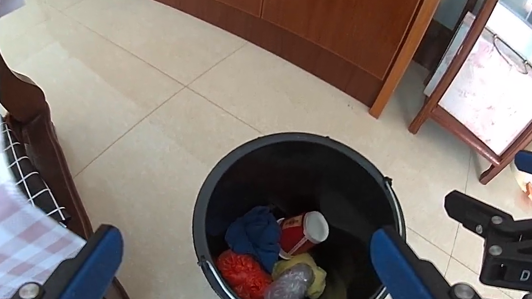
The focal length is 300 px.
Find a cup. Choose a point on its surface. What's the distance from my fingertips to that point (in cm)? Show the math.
Where the fingertips would meet: at (243, 220), depth ~ 13.1 cm
Cup: at (307, 229), depth ~ 43.8 cm
Ahead = object depth - fingertip depth = 43.8 - 13.1 = 30.7 cm
Right of the fingertips ~ 9.8 cm
Down from the fingertips ~ 9.8 cm
Straight-line distance = sqrt(ahead**2 + right**2 + down**2) = sqrt(30.7**2 + 9.8**2 + 9.8**2) = 33.7 cm
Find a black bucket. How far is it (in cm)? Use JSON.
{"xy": [294, 174], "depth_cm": 42.6}
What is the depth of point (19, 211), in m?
0.092
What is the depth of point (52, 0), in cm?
105.6
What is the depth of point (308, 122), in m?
0.716
